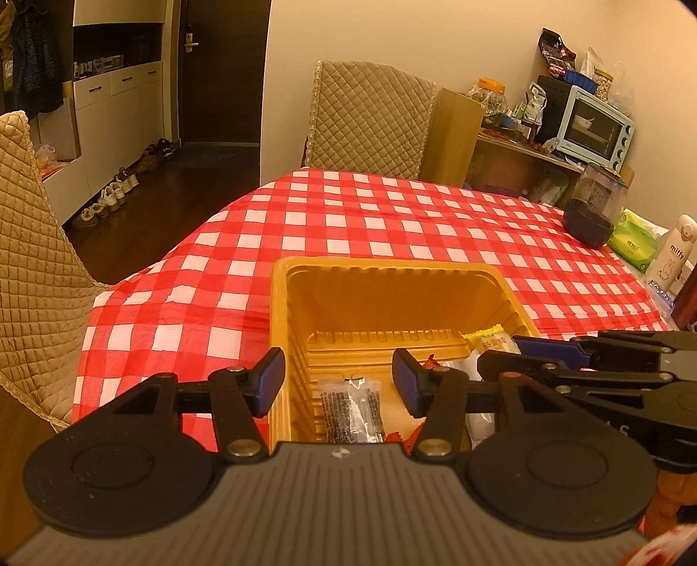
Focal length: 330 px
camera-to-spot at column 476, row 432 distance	21.4 cm.
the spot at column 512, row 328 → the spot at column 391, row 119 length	101.8 cm.
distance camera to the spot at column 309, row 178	56.7 cm.
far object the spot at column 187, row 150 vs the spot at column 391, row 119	The spot at column 187, row 150.
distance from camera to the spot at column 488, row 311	29.0 cm.
